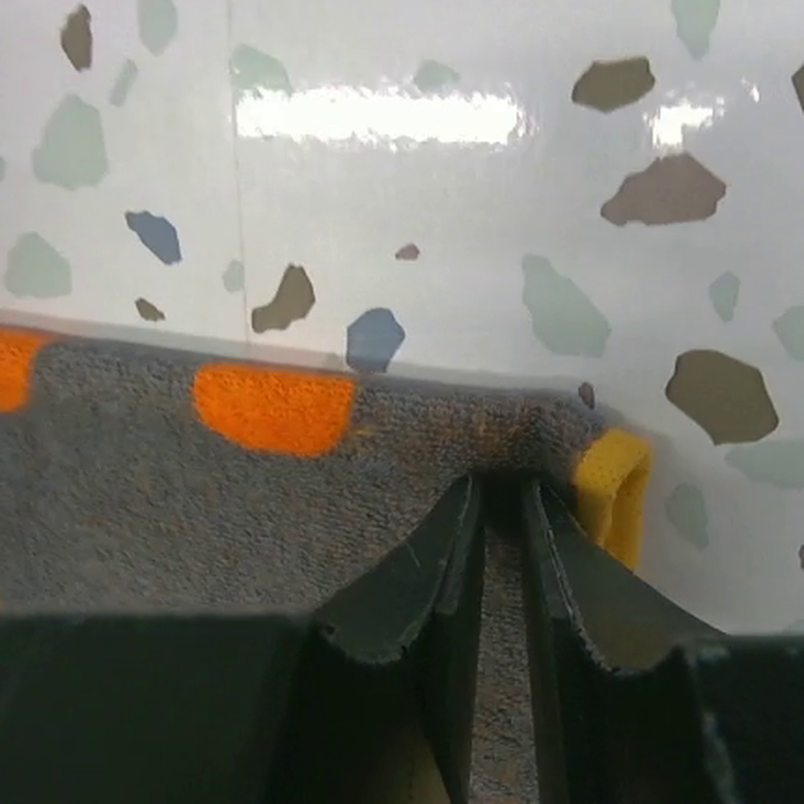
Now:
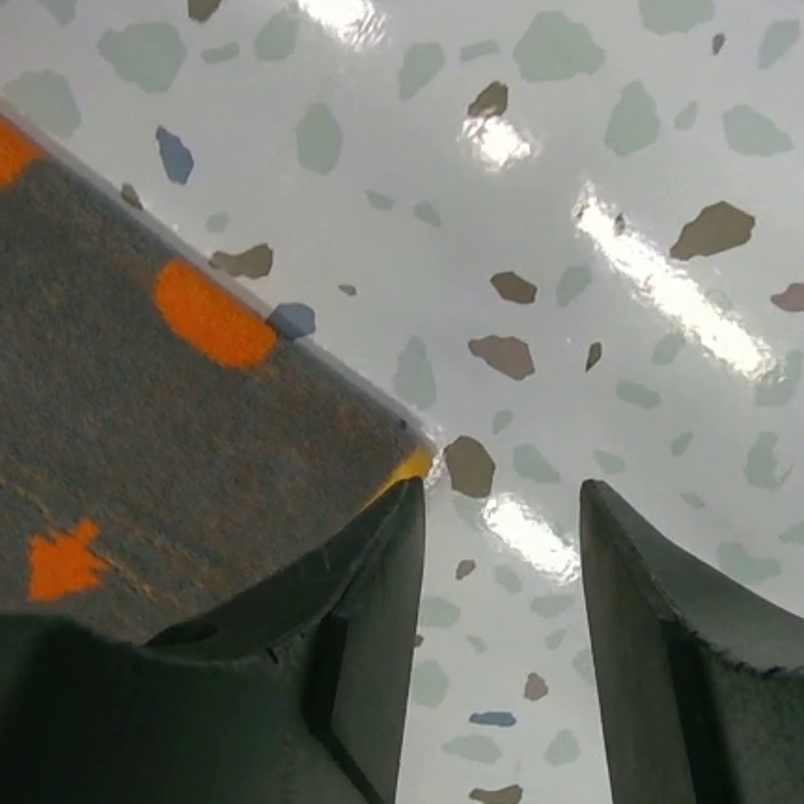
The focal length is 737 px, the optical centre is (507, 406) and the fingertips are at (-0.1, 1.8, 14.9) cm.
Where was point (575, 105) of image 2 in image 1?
out of view
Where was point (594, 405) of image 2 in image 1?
out of view
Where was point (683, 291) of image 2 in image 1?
out of view
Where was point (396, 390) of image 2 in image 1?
[547, 349]
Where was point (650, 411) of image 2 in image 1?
out of view
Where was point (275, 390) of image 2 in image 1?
[388, 451]
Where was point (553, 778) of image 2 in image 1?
out of view
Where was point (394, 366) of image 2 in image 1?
[526, 316]
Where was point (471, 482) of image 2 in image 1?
[736, 419]
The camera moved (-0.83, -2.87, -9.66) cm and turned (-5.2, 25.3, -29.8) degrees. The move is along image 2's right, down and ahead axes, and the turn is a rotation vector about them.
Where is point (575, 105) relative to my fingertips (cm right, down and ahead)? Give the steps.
In image 1: out of view, so can't triangulate
Estimated depth ~ 20.4 cm
Right of the camera = (x - centre x) * depth / focal length = (575 - 507) * 20.4 / 737 = 1.9 cm
Down from the camera = (y - centre y) * depth / focal length = (105 - 406) * 20.4 / 737 = -8.3 cm
Offset = (right, down, depth) - fingertips = (1.9, -8.3, 20.4) - (-0.1, 1.8, 14.9) = (2.0, -10.1, 5.5) cm
Would the fingertips close on that exact spot? no
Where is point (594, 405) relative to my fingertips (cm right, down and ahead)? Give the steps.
In image 1: out of view, so can't triangulate
Estimated depth ~ 22.8 cm
Right of the camera = (x - centre x) * depth / focal length = (594 - 507) * 22.8 / 737 = 2.7 cm
Down from the camera = (y - centre y) * depth / focal length = (405 - 406) * 22.8 / 737 = 0.0 cm
Offset = (right, down, depth) - fingertips = (2.7, 0.0, 22.8) - (-0.1, 1.8, 14.9) = (2.8, -1.8, 7.9) cm
Would the fingertips close on that exact spot? no
